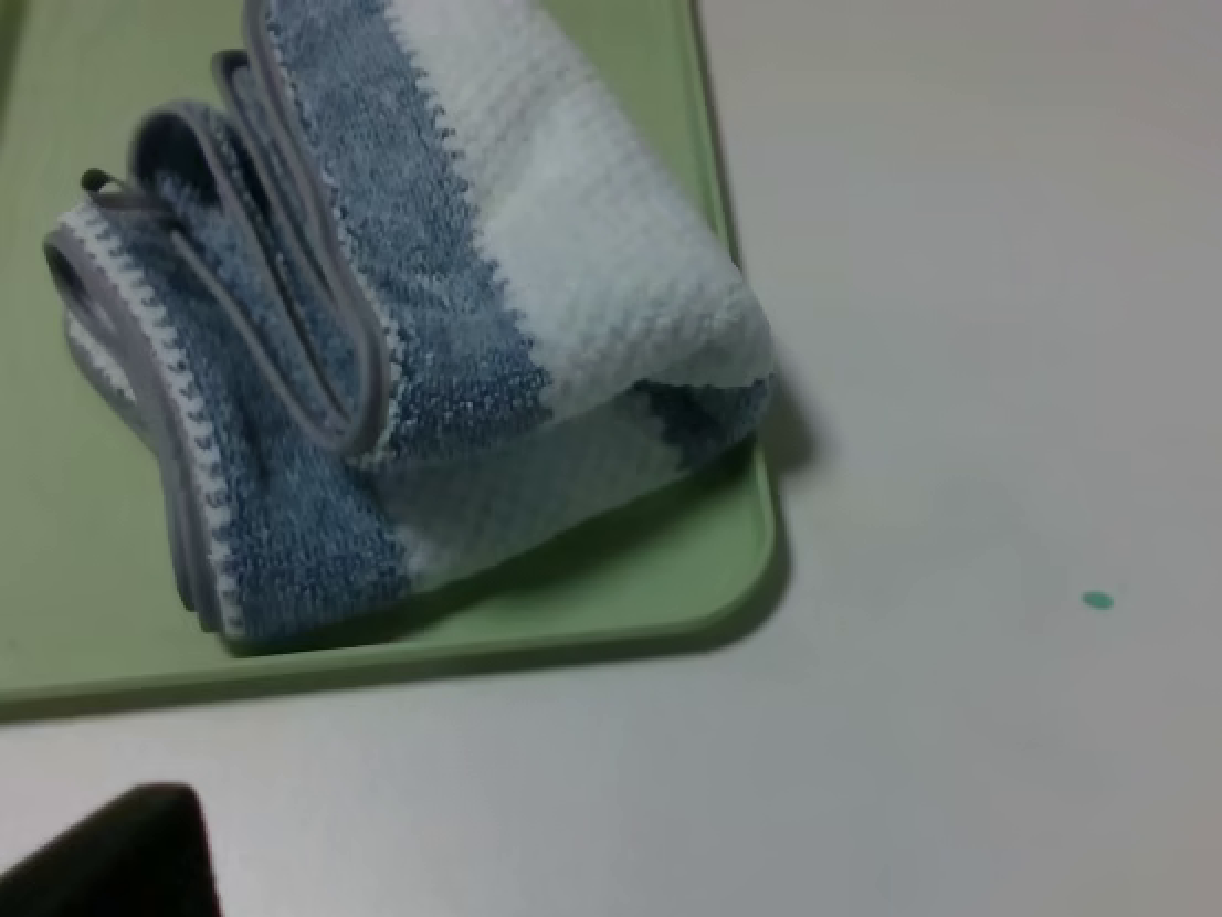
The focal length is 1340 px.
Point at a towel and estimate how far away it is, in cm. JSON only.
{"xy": [420, 332], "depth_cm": 34.4}
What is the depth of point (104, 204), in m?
0.391
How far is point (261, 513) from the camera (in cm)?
35.9
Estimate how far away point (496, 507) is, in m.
0.372
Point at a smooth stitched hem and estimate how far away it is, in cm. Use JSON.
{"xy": [336, 268], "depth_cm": 36.1}
